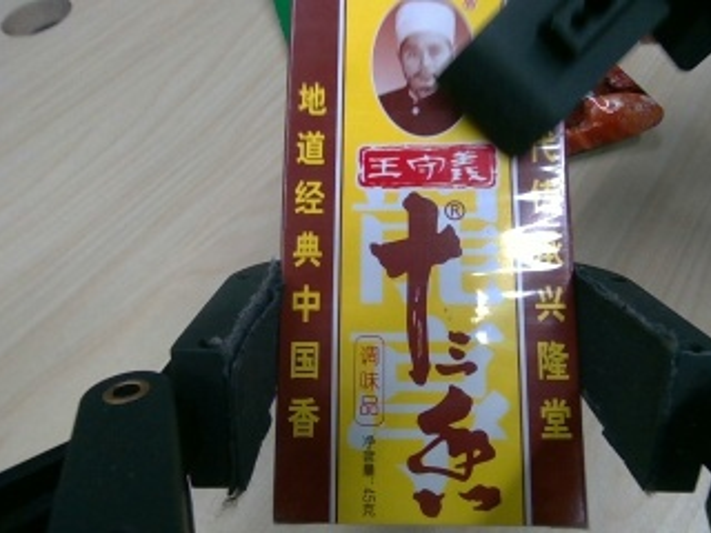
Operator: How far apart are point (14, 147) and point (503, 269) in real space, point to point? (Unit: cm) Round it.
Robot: 30
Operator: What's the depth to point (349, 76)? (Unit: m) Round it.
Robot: 0.09
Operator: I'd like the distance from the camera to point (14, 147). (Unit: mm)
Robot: 278
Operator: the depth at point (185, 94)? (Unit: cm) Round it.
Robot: 28
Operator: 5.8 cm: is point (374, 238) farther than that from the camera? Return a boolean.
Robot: true
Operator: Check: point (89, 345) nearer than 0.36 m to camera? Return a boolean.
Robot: true
